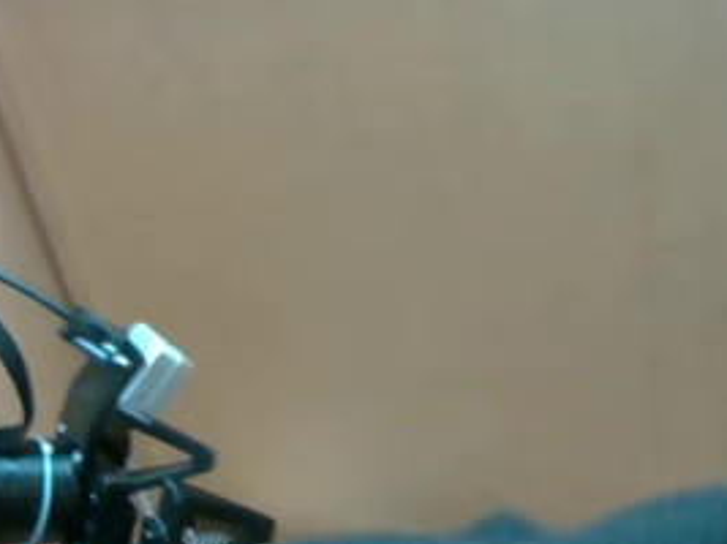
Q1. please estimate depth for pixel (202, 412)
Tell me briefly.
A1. It's about 1.063 metres away.

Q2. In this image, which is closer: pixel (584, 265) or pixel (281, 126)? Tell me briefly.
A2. That would be pixel (584, 265).

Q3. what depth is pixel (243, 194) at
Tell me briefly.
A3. Around 0.874 metres.

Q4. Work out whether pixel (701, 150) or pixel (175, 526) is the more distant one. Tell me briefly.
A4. Pixel (701, 150), by depth.

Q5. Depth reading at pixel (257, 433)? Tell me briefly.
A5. It's about 1.024 metres away.

